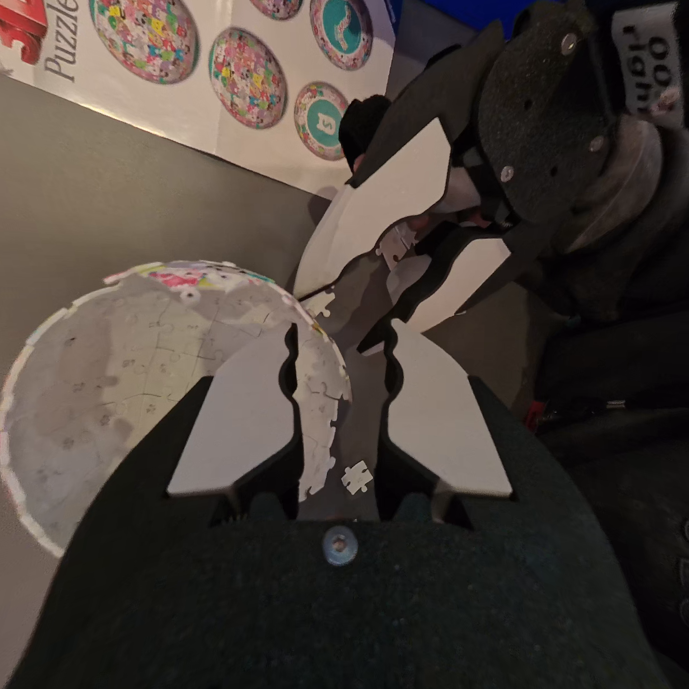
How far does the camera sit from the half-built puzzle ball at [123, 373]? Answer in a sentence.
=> Relative to the camera, the half-built puzzle ball at [123, 373] sits at a depth of 14.5 centimeters.
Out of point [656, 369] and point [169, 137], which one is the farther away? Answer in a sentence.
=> Of point [656, 369] and point [169, 137], the one with the larger depth is point [656, 369].
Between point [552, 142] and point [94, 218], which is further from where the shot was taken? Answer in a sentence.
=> Comparing point [94, 218] with point [552, 142], the object at greater depth is point [94, 218].
